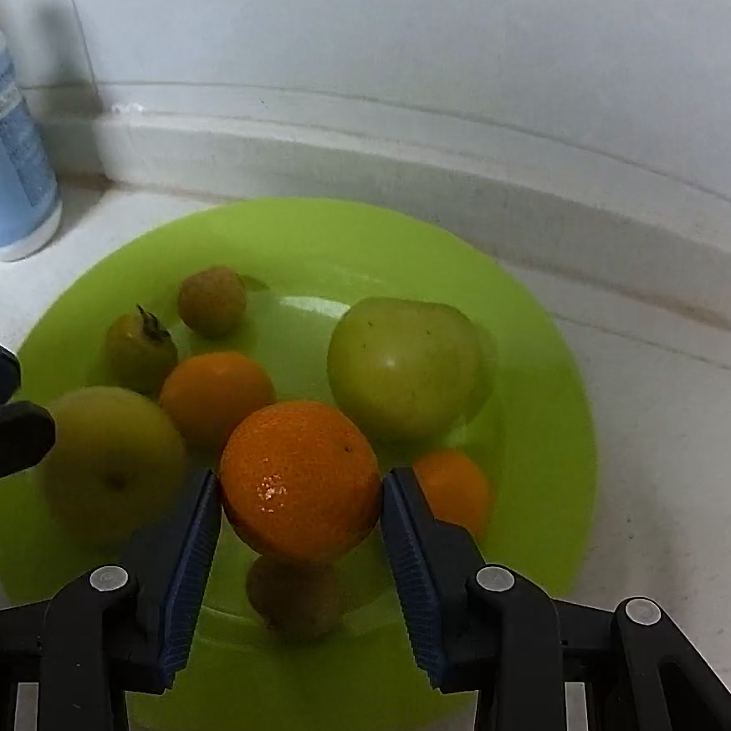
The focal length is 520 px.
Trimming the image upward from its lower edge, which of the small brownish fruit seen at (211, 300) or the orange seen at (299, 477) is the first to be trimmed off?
The orange
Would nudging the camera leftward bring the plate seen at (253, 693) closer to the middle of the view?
Yes
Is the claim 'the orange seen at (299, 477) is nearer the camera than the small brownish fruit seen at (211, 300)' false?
No
